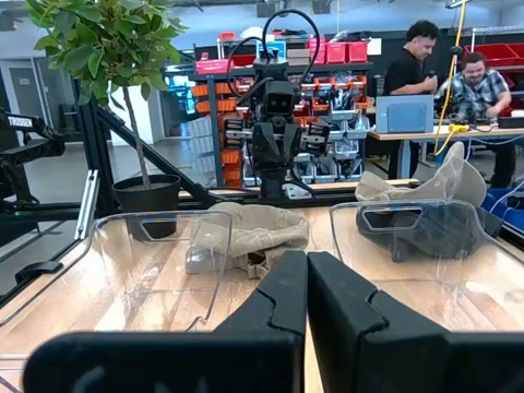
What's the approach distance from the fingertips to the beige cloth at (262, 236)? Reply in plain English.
Along the tool axis, the beige cloth at (262, 236) sits beyond the tool tip by 336mm.

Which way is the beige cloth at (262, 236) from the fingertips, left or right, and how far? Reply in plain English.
The horizontal offset in the image from the tool tip to the beige cloth at (262, 236) is 26mm to the left.

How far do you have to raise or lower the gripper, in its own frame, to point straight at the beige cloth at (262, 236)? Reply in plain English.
The gripper's vertical error to the beige cloth at (262, 236), expressed in its own frame, is 160mm down.

